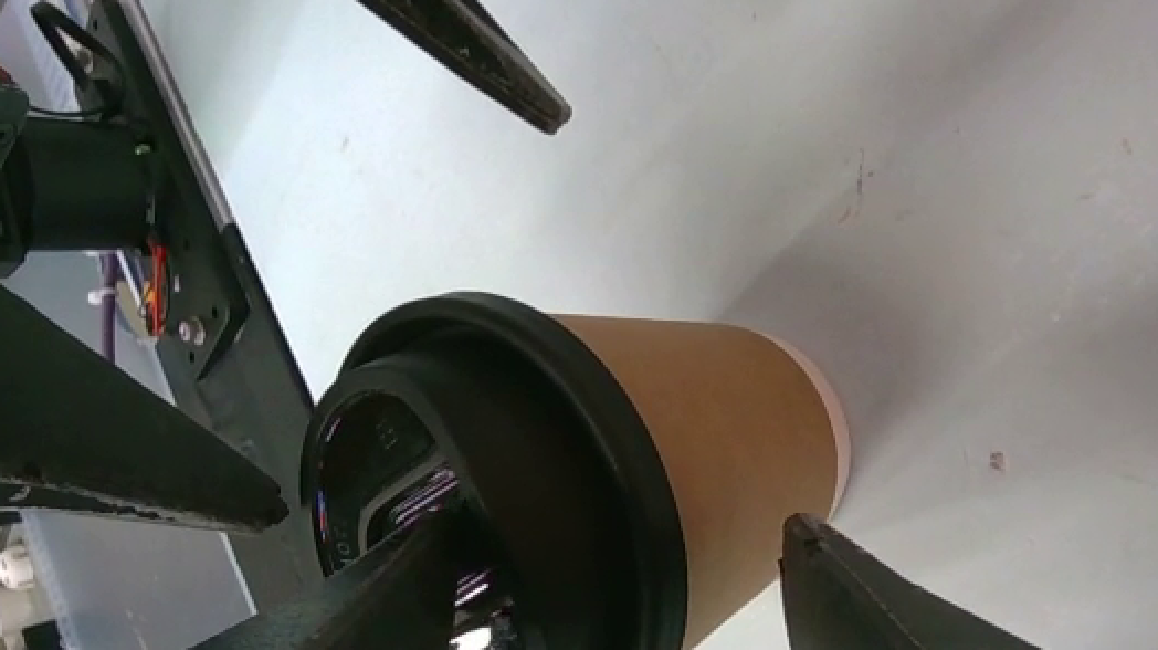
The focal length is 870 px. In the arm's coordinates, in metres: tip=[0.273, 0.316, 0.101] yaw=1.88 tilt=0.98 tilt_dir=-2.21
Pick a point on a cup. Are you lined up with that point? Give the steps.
Cup: at (728, 447)
Where the gripper would land if lowered vertically: (619, 528)
Offset right in the image ≈ 0.013 m
Offset up in the image ≈ 0.014 m
Image right, in the arm's axes = (cos(yaw), sin(yaw)) = (cos(1.88), sin(1.88)) = (-0.304, 0.953)
Image up, in the arm's axes = (-sin(yaw), cos(yaw)) = (-0.953, -0.304)
Move = offset right * image right + offset up * image up = 0.013 * (-0.304, 0.953) + 0.014 * (-0.953, -0.304) = (-0.017, 0.008) m
New position = tip + move = (0.273, 0.316) + (-0.017, 0.008) = (0.256, 0.324) m
Distance to move = sqrt((-0.017)^2 + 0.008^2) = 0.019 m
Lined up (within 0.02 m)? 0.019 < 0.02, so yes
